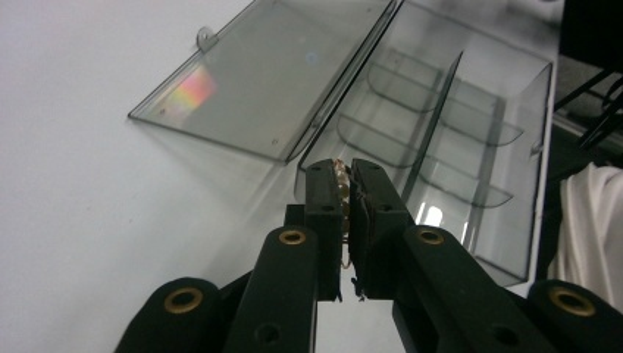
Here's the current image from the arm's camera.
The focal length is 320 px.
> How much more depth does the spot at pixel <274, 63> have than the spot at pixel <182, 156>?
0.052 metres
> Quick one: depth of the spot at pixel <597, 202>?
0.268 metres
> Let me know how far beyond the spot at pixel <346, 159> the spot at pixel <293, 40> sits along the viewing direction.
0.056 metres
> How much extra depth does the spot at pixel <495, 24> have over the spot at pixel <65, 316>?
0.172 metres
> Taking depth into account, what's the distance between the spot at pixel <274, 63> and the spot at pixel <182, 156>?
0.109 metres
